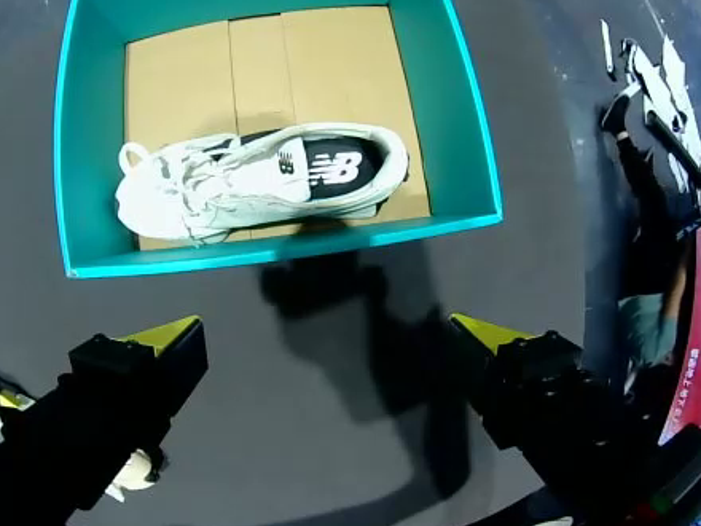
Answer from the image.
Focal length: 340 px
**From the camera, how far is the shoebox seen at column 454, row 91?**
Around 0.273 m

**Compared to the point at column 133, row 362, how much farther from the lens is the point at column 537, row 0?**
Around 0.384 m

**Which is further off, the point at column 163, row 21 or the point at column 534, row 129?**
The point at column 534, row 129

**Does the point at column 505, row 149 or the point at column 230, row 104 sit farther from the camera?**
The point at column 505, row 149

